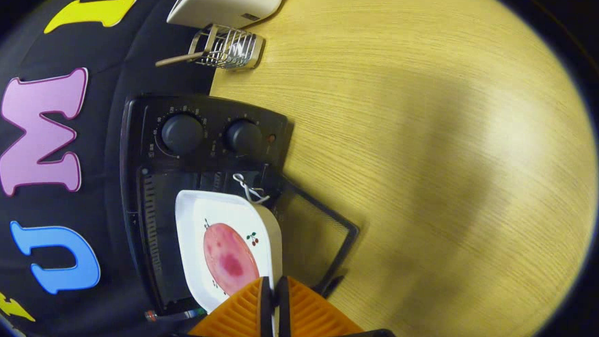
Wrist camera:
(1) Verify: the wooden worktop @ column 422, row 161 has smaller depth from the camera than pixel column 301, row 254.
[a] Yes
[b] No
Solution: [a]
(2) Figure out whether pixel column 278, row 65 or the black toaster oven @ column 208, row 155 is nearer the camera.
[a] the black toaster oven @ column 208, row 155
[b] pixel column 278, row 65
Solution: [a]
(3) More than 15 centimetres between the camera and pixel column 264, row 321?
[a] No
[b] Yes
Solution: [a]
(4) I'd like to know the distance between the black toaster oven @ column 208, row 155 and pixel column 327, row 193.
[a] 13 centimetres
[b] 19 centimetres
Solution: [a]
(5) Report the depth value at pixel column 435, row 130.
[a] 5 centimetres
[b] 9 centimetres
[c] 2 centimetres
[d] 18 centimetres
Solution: [d]
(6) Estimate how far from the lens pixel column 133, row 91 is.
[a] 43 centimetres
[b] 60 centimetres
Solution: [a]
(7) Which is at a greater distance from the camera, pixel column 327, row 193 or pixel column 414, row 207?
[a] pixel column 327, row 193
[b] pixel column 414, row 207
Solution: [a]
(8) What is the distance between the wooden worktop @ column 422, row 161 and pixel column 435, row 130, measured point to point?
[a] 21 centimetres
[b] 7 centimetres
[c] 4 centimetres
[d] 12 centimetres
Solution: [c]
